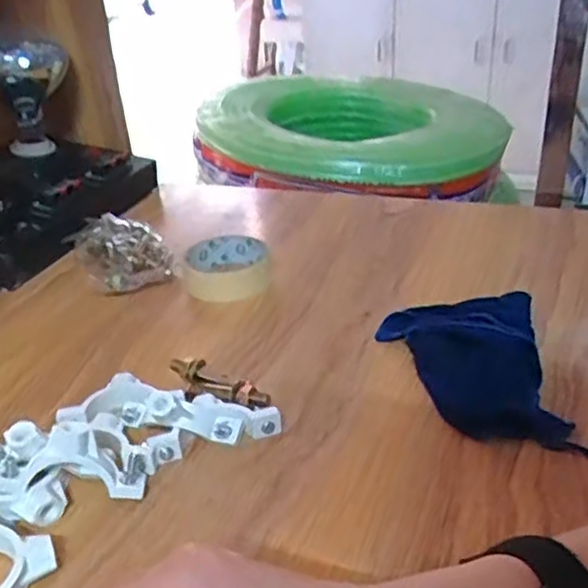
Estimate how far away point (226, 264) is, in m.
0.644
